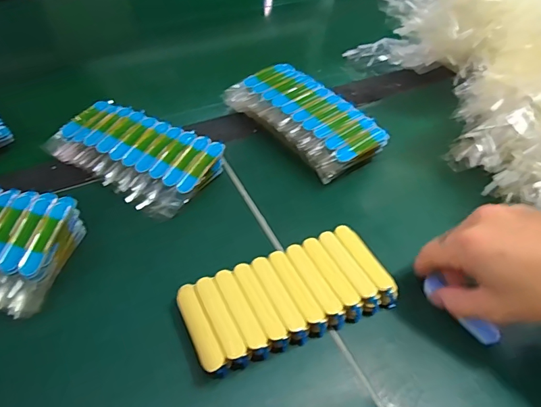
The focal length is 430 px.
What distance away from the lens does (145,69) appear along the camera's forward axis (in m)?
1.885

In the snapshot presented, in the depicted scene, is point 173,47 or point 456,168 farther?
point 173,47

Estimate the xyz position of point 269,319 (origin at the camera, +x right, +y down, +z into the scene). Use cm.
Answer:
(-0.1, 8.0, 30.0)

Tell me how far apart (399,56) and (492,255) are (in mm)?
344

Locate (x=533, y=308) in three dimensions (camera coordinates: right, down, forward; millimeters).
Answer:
(164, 65, 286)

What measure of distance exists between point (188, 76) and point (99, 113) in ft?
5.326

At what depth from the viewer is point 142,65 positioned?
73.46 inches

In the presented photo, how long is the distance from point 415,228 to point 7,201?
13.78 inches

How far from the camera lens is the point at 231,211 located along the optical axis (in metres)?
0.383

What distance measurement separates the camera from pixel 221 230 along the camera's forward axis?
1.209 feet

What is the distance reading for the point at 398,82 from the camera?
1.803 feet

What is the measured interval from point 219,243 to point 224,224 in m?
0.020

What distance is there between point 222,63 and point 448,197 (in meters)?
1.698

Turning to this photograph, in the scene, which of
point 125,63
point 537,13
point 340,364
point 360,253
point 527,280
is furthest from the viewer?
point 125,63

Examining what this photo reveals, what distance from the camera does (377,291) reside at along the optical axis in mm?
322

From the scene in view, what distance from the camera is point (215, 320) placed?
0.294 m

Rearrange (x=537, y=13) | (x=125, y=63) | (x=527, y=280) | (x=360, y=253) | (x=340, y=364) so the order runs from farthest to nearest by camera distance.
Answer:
(x=125, y=63) → (x=537, y=13) → (x=360, y=253) → (x=340, y=364) → (x=527, y=280)

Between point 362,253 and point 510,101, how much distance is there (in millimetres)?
205

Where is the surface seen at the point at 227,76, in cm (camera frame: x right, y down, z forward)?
(-20.7, -60.2, 197.9)

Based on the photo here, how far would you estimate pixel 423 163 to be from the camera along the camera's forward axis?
1.510 ft

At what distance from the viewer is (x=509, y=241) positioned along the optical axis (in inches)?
11.12

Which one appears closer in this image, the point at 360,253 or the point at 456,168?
the point at 360,253
